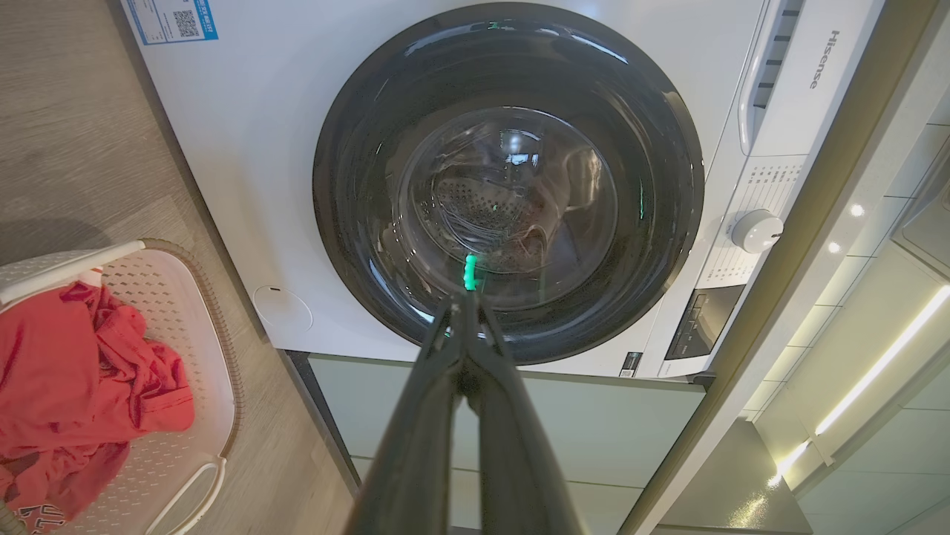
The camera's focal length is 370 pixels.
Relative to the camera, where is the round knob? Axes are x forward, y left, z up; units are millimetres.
[422, -337, 29]
